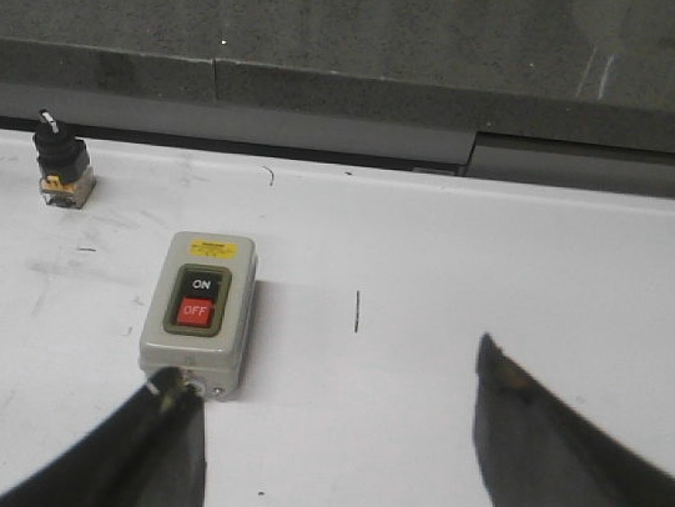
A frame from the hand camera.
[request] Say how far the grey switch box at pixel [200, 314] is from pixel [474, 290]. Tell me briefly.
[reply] I'd say 21.3 cm.
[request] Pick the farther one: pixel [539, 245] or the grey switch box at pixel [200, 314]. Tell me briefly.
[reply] It would be pixel [539, 245].
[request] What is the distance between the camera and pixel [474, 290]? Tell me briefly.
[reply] Around 46.8 cm.
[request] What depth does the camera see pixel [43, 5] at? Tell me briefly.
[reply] It's about 51.2 cm away.
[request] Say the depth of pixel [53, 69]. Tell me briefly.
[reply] It's 48.9 cm away.
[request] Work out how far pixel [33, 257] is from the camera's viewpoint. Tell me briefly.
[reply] Looks like 44.7 cm.
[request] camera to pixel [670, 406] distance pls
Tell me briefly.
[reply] Roughly 41.4 cm.
